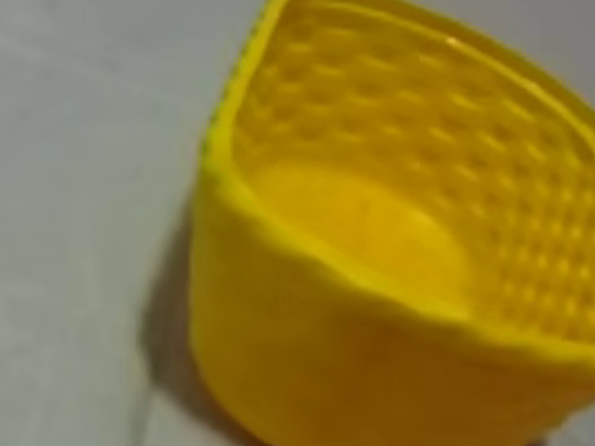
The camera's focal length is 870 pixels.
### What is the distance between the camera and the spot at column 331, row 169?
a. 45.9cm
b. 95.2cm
a.

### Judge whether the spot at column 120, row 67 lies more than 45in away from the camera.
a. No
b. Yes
a.

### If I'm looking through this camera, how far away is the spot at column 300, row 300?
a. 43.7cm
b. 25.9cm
b.

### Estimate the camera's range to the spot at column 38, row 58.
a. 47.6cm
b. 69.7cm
a.

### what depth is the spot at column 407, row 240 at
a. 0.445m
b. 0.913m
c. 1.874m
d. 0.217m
a.

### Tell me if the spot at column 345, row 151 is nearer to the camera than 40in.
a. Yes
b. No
a.

